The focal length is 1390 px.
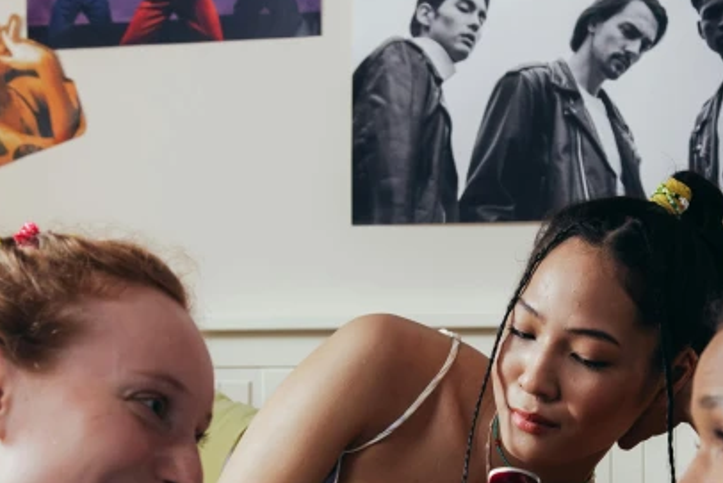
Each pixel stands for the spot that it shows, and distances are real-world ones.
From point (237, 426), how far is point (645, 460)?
601mm

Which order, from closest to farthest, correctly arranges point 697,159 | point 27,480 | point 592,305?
point 27,480 → point 592,305 → point 697,159

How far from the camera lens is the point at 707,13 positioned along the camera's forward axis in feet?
6.49

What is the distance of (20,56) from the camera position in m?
2.31

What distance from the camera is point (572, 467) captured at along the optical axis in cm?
142

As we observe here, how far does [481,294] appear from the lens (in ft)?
6.69

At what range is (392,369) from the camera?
1452 mm

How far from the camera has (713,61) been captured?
197 centimetres

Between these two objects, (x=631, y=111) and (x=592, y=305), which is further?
(x=631, y=111)

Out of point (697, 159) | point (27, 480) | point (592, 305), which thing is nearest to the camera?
point (27, 480)

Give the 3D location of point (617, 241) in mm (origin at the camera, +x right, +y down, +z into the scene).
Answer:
(242, 0, 1306)

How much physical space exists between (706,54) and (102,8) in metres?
0.95

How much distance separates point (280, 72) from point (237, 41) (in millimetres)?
84

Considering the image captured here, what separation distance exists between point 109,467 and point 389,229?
128 centimetres

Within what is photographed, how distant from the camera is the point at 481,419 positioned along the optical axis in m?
1.47

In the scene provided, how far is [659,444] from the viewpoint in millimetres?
1952

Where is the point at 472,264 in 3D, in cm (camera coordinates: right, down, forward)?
(16, 3, 206)

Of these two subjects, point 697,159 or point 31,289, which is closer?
point 31,289

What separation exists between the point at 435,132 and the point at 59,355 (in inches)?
49.9

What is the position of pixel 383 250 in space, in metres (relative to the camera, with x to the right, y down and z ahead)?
(0.03, 0.01, 2.10)

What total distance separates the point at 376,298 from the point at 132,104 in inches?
20.0

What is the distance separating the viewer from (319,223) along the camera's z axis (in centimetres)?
214

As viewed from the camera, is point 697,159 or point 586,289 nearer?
point 586,289
